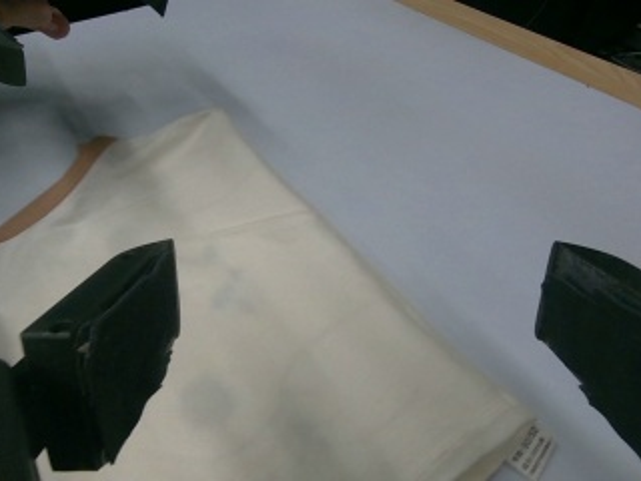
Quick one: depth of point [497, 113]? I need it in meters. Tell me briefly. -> 0.328 metres or so.
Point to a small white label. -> [531, 451]
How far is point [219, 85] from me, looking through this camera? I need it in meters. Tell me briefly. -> Maybe 0.364 metres.
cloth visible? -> Yes.
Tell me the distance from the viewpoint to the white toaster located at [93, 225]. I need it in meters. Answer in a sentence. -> This image doesn't seem to have a white toaster in it.
